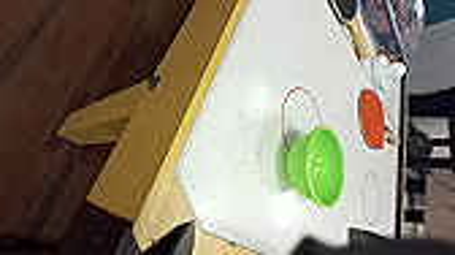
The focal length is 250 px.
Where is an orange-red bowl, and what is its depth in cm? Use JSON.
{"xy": [369, 118], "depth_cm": 60.5}
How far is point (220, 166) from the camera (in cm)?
27.5
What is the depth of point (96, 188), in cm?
29.1
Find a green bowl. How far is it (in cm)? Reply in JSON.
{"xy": [318, 164], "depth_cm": 37.8}
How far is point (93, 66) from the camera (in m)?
0.93
